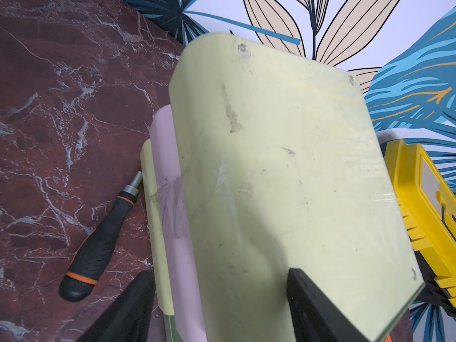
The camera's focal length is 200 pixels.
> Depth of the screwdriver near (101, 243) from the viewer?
Depth: 8.9 in.
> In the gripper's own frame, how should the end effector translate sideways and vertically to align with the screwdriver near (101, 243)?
Go 5.4 in left and 3.5 in down.
